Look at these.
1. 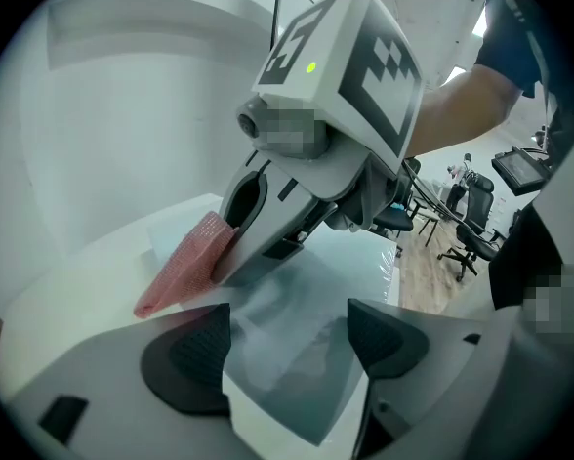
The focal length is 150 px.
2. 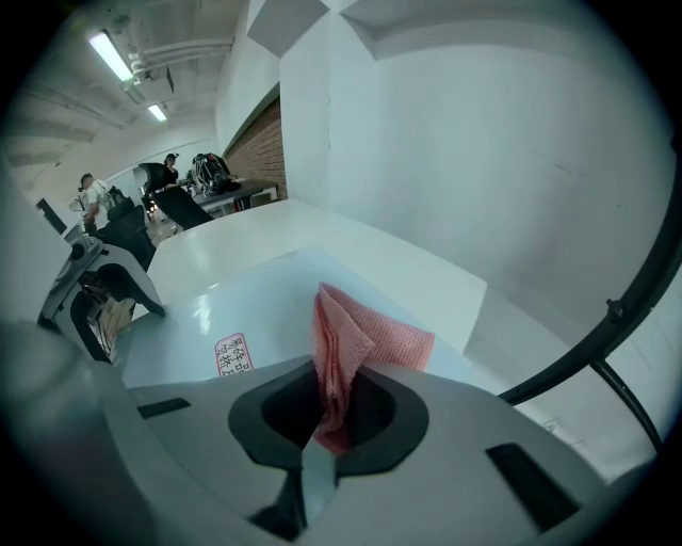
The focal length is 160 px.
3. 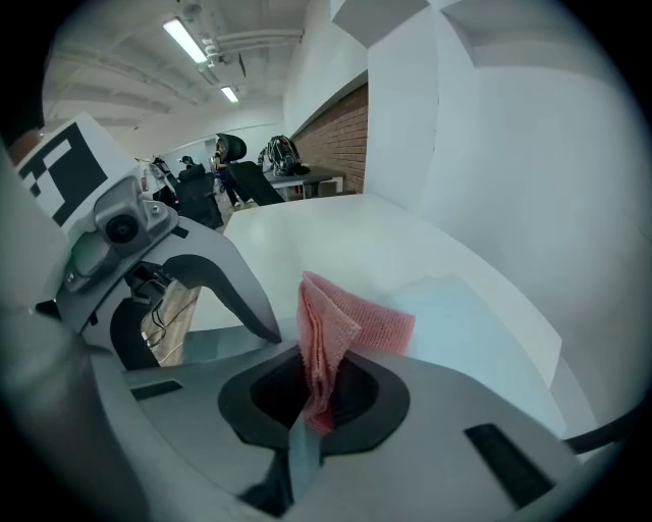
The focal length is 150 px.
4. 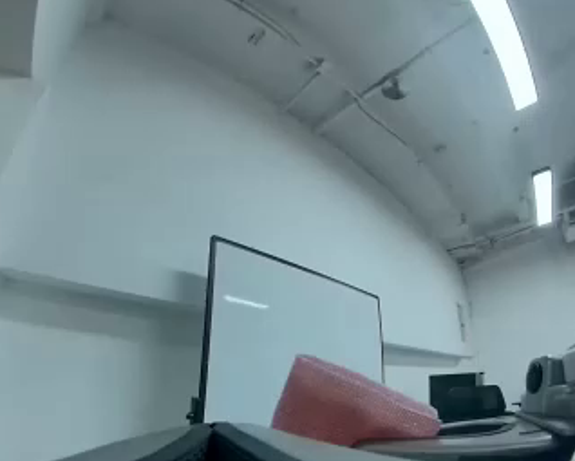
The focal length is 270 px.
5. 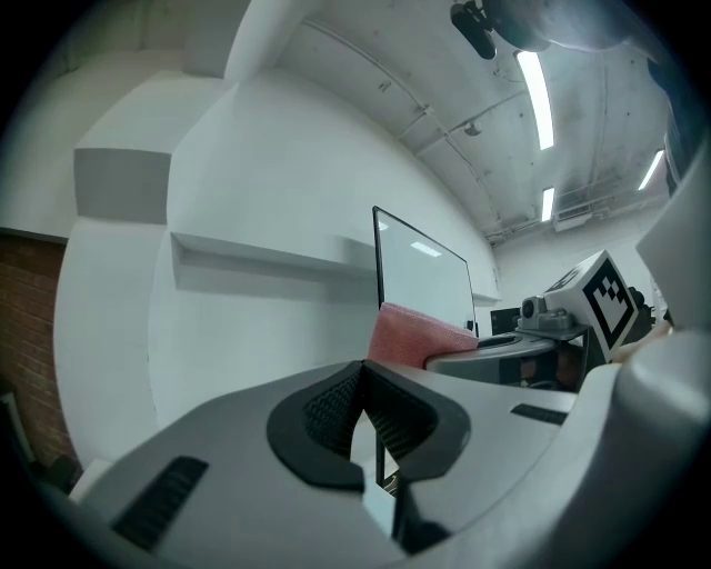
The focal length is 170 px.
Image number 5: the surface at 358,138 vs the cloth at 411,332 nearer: the cloth at 411,332
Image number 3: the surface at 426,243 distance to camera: 33.1 cm
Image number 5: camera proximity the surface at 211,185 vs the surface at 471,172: the surface at 211,185
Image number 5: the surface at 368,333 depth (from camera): 93.1 cm
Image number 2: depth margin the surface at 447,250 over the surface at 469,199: 8.3 cm
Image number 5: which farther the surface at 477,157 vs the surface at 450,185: the surface at 450,185
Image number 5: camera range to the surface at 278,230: 56.6 cm
